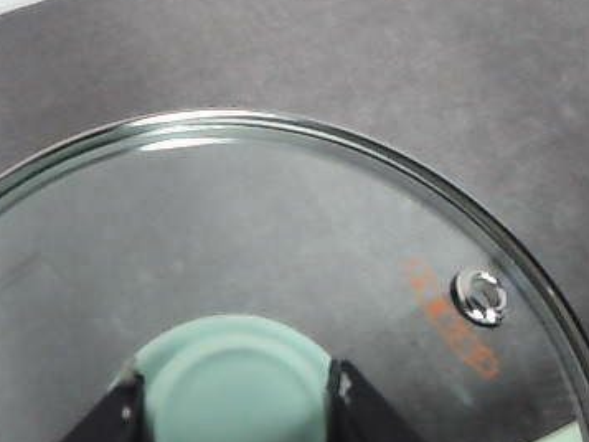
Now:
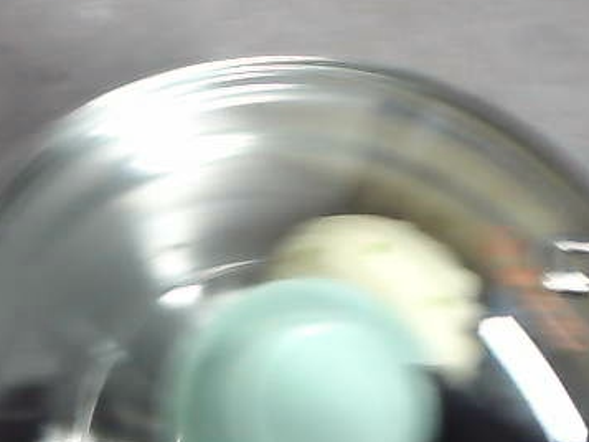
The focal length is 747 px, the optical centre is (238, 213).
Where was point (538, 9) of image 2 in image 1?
out of view
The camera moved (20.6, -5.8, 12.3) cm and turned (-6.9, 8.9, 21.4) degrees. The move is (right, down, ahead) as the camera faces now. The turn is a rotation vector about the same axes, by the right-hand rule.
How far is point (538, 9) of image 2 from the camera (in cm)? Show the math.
Match in image 1: out of view, so can't triangulate
Estimated depth ≈ 35.2 cm
